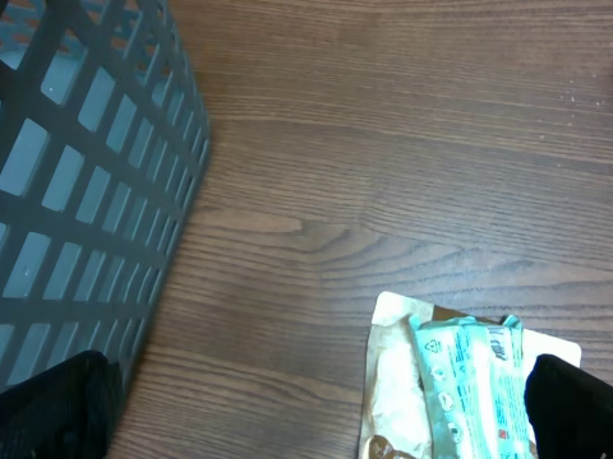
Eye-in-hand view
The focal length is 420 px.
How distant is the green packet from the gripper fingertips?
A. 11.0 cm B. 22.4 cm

B

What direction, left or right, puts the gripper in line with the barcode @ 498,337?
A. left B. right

B

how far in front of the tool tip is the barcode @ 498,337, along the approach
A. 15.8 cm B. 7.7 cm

A

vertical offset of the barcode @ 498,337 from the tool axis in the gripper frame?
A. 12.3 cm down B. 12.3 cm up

A

